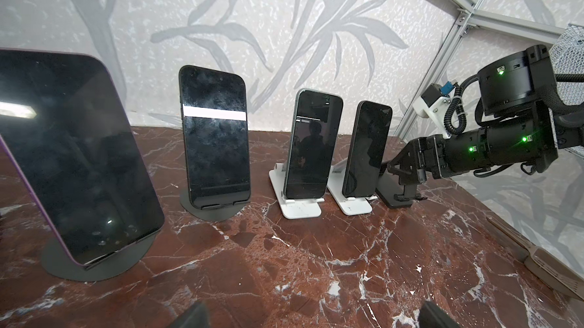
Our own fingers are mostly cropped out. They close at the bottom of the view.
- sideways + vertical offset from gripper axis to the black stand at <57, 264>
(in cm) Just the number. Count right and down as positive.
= [-23.7, 6.3]
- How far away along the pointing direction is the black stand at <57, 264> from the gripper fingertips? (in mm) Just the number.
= 90
